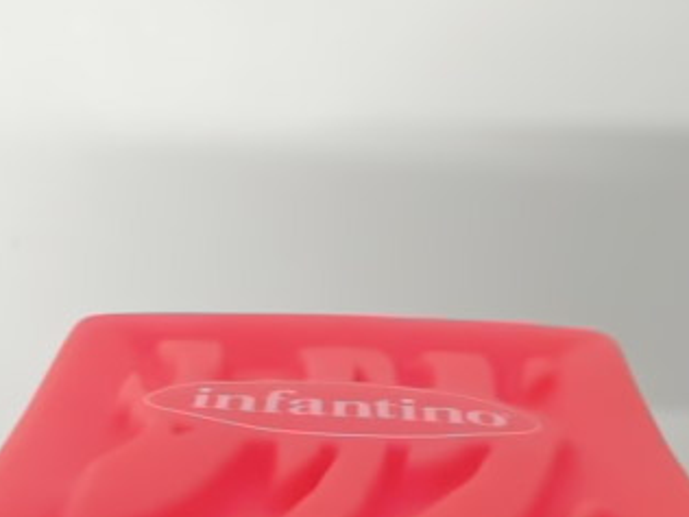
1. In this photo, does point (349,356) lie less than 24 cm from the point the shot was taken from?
yep
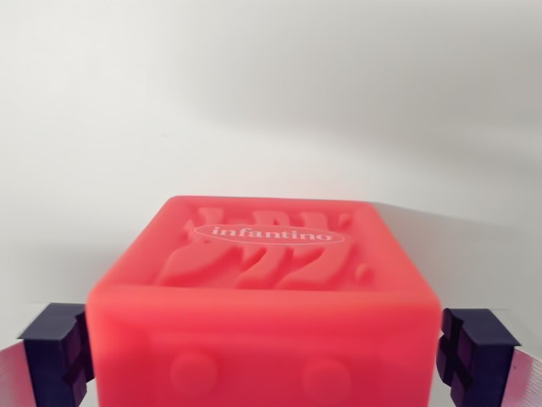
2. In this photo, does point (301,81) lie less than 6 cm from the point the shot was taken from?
nope
